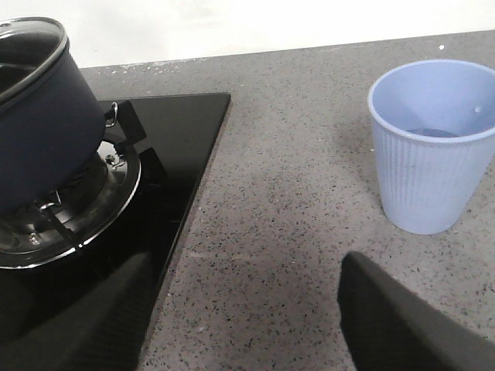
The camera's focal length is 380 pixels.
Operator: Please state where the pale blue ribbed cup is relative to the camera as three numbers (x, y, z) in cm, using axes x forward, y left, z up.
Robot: (27.2, -13.2, 4.9)
